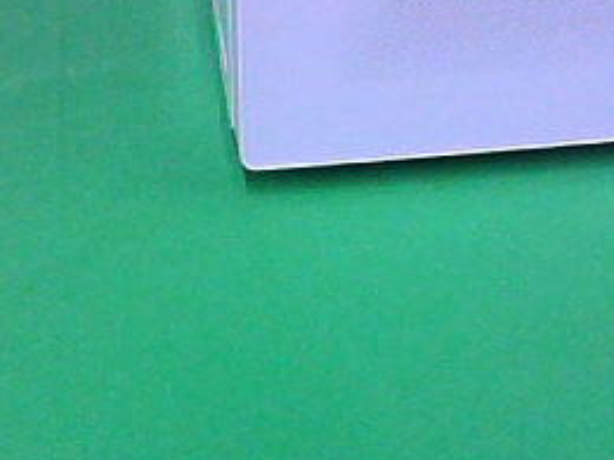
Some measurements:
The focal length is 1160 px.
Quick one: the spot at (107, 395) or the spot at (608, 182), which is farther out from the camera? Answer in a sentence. The spot at (608, 182) is farther.
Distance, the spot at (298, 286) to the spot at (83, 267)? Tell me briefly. Roughly 0.096 meters.
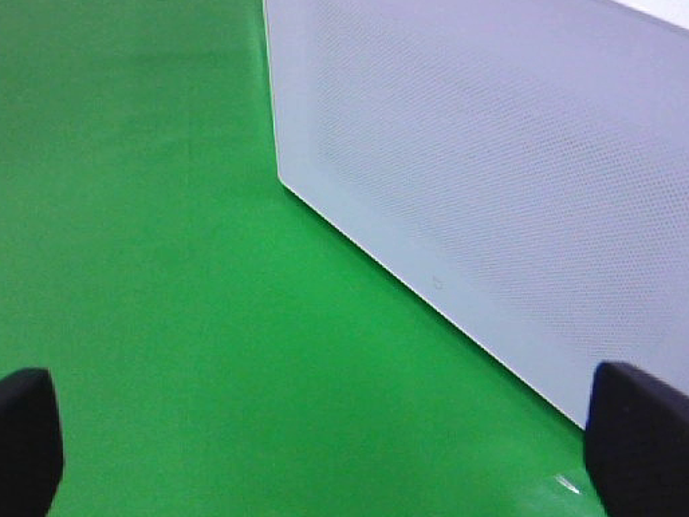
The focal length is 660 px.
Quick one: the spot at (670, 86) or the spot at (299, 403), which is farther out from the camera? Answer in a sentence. The spot at (299, 403) is farther.
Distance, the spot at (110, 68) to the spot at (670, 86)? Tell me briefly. Roughly 0.573 meters.
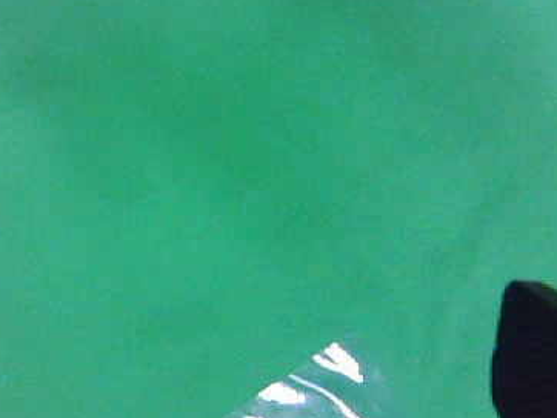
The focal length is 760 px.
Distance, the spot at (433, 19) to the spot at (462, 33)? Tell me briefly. Roughly 0.012 meters.
